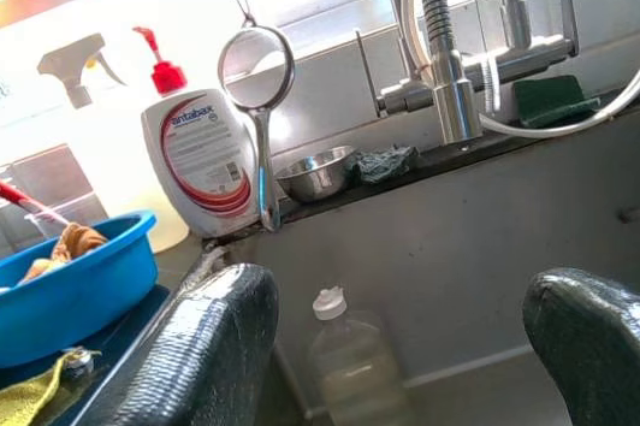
A grasp on the utensil at pixel (313,179) requires a jaw opening of about 7 centimetres.
